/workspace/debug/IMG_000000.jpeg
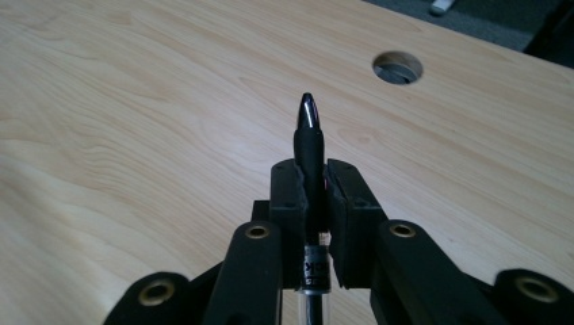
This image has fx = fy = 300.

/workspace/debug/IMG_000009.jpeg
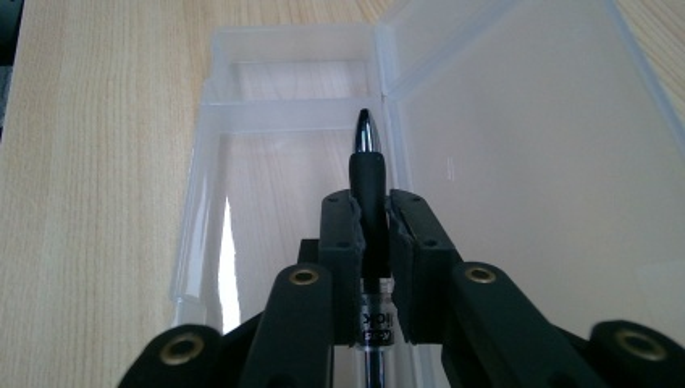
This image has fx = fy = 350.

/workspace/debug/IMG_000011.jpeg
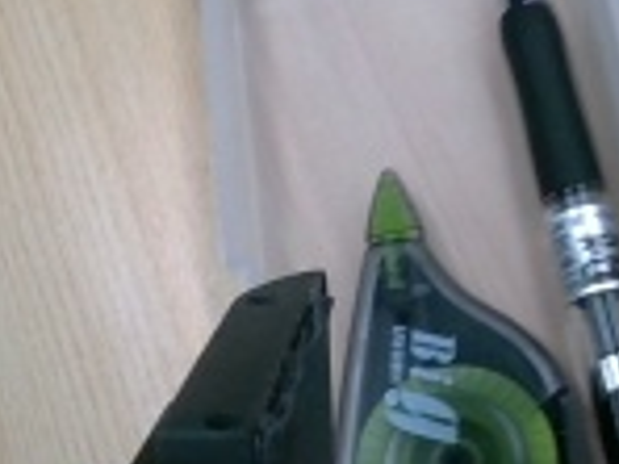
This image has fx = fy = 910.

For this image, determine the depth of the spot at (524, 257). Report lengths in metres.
0.161 m.

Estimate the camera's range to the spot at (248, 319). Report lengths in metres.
0.094 m.

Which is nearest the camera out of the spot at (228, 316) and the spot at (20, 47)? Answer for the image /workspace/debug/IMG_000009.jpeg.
The spot at (228, 316).

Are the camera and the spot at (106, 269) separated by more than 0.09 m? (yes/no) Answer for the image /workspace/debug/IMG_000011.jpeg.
Yes.

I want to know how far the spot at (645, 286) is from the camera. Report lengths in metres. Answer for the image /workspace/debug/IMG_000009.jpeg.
0.127 m.

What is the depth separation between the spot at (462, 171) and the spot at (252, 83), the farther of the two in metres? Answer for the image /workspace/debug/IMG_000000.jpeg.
0.060 m.

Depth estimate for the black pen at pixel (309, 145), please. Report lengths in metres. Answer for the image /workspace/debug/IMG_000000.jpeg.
0.093 m.

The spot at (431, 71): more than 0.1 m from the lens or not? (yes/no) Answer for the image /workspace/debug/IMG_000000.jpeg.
Yes.

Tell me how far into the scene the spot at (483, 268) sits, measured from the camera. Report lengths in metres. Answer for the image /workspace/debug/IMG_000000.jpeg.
0.192 m.

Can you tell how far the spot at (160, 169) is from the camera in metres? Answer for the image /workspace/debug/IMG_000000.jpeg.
0.244 m.

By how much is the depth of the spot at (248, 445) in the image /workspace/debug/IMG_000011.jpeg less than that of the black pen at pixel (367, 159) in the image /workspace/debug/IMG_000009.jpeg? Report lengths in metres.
0.026 m.

